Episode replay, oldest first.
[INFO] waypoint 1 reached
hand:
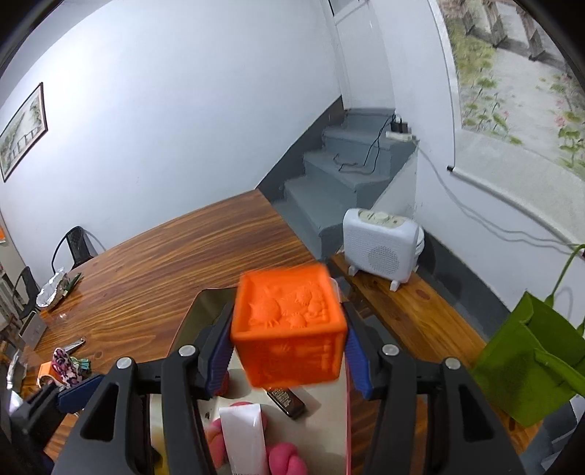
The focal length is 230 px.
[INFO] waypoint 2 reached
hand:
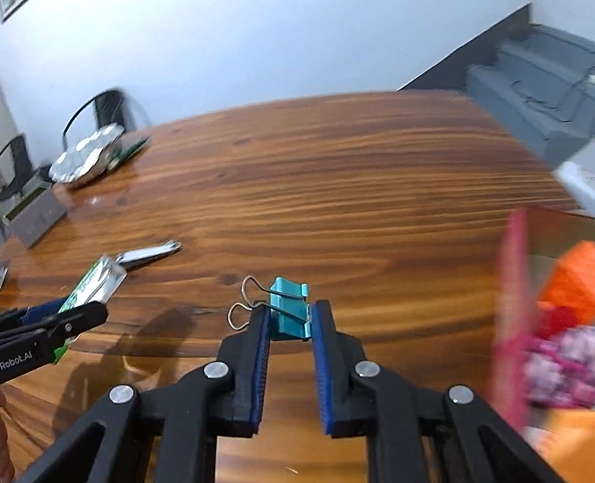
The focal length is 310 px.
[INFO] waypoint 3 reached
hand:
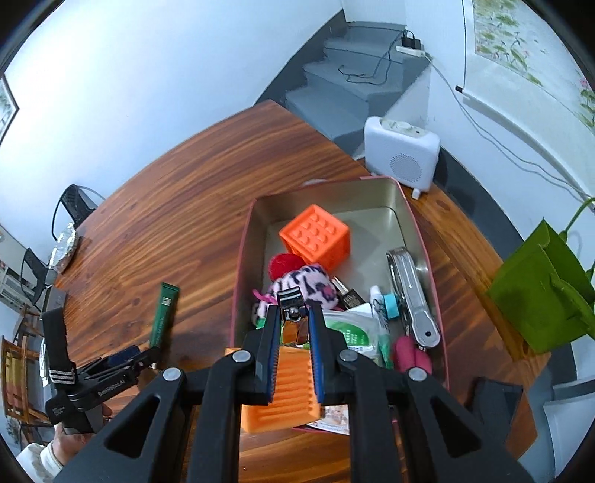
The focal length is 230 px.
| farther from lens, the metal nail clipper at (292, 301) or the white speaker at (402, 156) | The white speaker |
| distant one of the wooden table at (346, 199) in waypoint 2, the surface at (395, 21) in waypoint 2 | The surface at (395, 21) in waypoint 2 |
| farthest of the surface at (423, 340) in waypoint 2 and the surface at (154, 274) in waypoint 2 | The surface at (154, 274) in waypoint 2 |
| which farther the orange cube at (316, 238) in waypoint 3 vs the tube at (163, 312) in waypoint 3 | The tube |
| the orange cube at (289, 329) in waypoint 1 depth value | 93 mm |
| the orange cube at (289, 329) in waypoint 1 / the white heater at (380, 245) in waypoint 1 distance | 586 mm |
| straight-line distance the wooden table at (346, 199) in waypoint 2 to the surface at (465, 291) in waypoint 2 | 171 mm |
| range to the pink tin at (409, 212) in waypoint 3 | 209 mm |
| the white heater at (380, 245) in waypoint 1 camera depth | 612 mm |
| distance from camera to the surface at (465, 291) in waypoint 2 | 234 mm |
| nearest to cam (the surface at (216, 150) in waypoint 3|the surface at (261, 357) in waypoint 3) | The surface at (261, 357) in waypoint 3 |
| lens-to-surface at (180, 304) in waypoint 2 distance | 270 mm |
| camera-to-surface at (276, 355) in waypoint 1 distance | 97 mm |
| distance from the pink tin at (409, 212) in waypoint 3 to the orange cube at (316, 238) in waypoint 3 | 101 mm |
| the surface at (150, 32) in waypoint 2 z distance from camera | 1486 mm |
